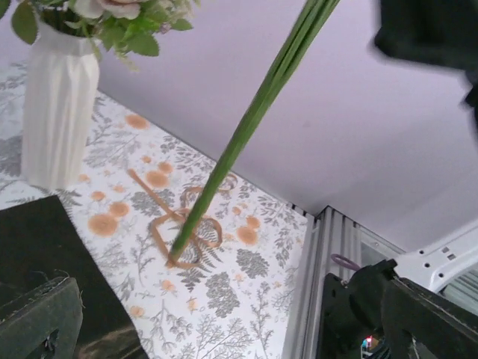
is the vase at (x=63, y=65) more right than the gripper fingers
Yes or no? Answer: no
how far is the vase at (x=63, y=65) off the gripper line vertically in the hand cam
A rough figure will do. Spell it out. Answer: three centimetres up
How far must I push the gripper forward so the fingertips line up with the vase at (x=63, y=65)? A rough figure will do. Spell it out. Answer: thirty-two centimetres
